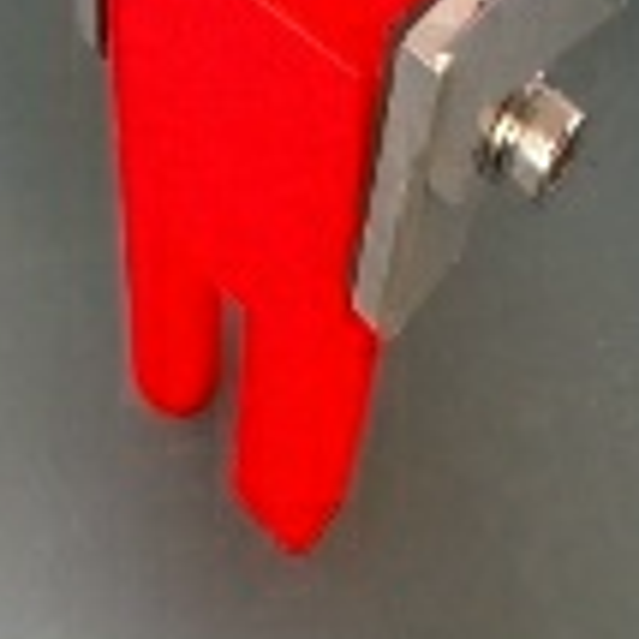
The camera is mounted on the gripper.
Of the spot at pixel (26, 2) and the spot at pixel (212, 540), the camera is farther from the spot at pixel (26, 2).
The straight-line distance between the spot at pixel (391, 492) and the spot at pixel (271, 110) is 4 inches.
The z-distance from the camera to the spot at pixel (223, 355) is 8 inches.
Of the spot at pixel (504, 116) and the spot at pixel (331, 636), the more distant from the viewpoint is the spot at pixel (331, 636).
The camera is separated from the spot at pixel (271, 110) by 5 inches.
The distance separating the spot at pixel (26, 2) and the spot at pixel (223, 355) is roughly 4 inches.
The depth of the spot at pixel (391, 492) is 8 inches.
